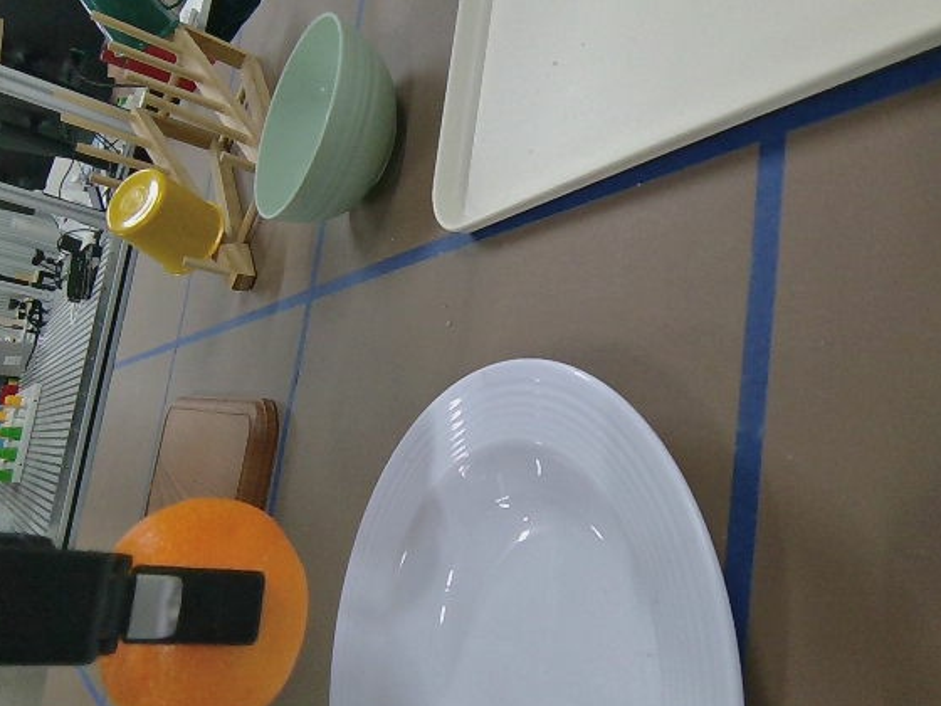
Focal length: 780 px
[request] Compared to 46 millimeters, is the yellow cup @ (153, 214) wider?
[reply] Yes
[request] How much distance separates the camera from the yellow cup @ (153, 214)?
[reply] Measured from the camera, the yellow cup @ (153, 214) is 646 millimeters away.
